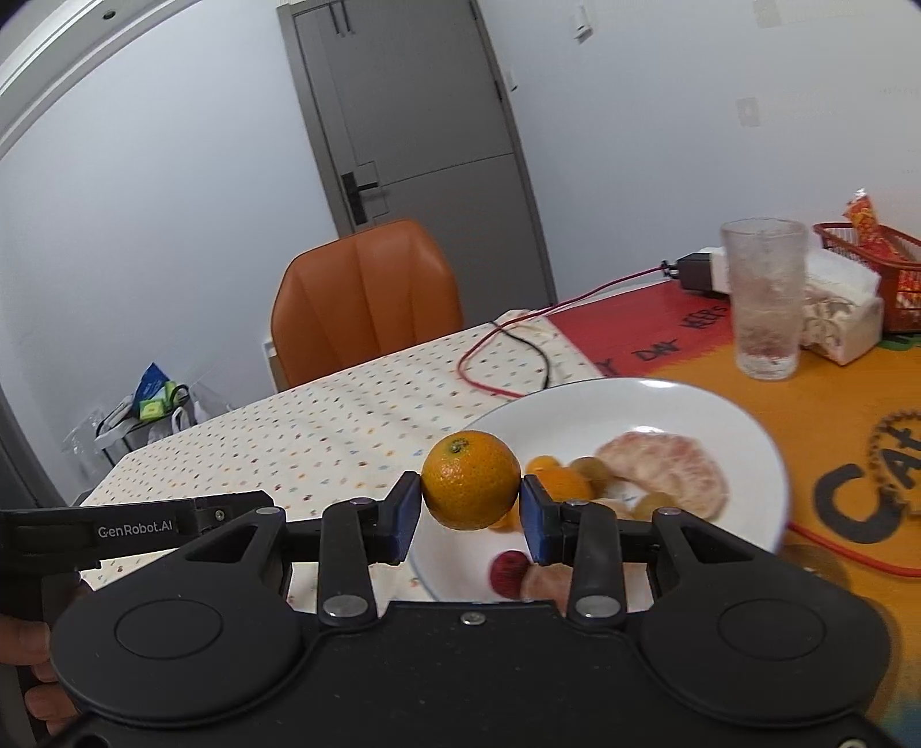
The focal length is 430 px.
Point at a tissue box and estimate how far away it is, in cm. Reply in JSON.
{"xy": [839, 328], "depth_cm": 27.2}
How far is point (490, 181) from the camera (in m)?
1.813
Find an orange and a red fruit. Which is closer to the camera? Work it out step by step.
Orange: pixel (471, 476), depth ≈ 12.9 cm
Red fruit: pixel (510, 567), depth ≈ 19.4 cm
Compare the depths: 12.9 < 19.4
Answer: orange
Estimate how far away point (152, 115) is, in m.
1.319
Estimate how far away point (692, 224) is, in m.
0.865
